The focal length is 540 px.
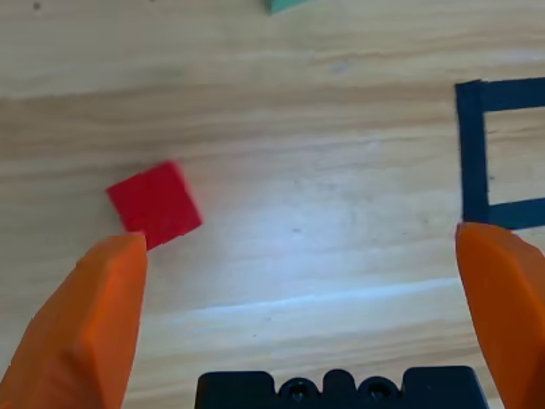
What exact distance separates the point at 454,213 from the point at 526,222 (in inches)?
2.13

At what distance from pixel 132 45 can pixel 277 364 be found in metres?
0.22

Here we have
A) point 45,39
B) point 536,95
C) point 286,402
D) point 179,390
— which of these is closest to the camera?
point 286,402

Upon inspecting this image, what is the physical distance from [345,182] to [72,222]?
0.562 feet

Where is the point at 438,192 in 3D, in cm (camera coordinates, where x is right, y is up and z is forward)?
(11.1, 0.8, 35.6)

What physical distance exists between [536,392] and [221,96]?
26.4cm

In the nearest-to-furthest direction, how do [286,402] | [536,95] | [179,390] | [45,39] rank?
1. [286,402]
2. [45,39]
3. [179,390]
4. [536,95]

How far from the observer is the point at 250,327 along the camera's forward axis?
0.34 m

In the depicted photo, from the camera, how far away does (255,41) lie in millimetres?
331

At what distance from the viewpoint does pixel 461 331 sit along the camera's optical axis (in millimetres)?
366

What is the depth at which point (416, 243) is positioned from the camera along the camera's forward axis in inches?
14.02

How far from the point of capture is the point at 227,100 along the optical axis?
331 mm

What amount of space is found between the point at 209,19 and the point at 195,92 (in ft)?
0.15

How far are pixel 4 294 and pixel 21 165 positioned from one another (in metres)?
0.08

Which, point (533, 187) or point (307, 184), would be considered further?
point (533, 187)

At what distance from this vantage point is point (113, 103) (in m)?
0.32

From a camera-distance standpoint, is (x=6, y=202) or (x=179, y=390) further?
(x=179, y=390)

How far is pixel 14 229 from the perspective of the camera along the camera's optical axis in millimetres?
317

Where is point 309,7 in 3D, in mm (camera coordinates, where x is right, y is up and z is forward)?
(23, 123, 335)

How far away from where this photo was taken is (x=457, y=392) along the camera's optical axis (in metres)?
0.07

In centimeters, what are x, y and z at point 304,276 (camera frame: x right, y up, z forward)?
(2.1, -4.7, 34.6)

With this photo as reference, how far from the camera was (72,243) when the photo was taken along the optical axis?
12.69 inches

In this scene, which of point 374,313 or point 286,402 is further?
point 374,313
